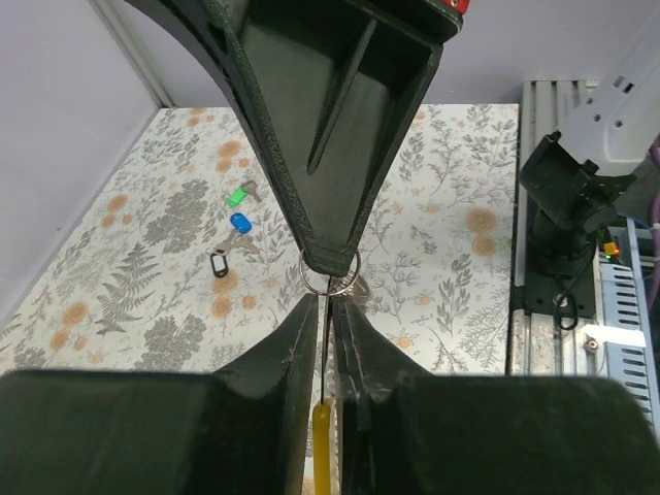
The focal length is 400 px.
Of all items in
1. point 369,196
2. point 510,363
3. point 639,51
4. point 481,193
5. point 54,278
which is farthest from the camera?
point 54,278

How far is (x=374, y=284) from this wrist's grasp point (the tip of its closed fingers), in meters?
0.365

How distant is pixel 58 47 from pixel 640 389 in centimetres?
94.3

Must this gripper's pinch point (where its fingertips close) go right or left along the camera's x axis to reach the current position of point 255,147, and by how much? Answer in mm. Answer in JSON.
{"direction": "left", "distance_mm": 22}

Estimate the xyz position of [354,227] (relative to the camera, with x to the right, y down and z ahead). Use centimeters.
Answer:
(0.7, -0.8, 13.2)

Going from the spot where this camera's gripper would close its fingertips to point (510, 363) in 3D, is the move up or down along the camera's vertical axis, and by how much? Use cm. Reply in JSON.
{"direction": "down", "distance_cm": 9.9}

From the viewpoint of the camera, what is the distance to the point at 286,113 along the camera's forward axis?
12.1 centimetres

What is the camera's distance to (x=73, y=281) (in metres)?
0.626

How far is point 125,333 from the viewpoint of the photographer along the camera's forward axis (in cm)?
54.8

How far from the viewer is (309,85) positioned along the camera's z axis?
0.122 meters

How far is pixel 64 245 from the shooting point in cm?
67.6

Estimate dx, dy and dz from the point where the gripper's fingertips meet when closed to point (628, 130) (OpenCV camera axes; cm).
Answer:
(24.4, -11.8, 17.3)

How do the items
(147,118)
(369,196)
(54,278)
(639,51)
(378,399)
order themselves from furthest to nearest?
(147,118) → (54,278) → (639,51) → (369,196) → (378,399)

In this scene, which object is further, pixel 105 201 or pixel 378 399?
pixel 105 201

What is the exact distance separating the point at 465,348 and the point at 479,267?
0.105 metres

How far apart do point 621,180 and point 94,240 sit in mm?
731

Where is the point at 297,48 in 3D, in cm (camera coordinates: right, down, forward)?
(-1.1, -6.1, 12.0)

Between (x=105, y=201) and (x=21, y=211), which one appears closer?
(x=21, y=211)

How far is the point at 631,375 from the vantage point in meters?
0.389

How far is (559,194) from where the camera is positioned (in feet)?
1.225

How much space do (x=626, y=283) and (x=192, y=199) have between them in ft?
2.031

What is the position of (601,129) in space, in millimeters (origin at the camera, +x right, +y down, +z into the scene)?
(228, -105, 335)

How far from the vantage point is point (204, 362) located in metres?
0.499

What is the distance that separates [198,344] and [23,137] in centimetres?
45.7

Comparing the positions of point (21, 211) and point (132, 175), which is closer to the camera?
point (21, 211)

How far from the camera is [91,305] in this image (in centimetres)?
58.9

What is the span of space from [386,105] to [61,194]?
756 millimetres
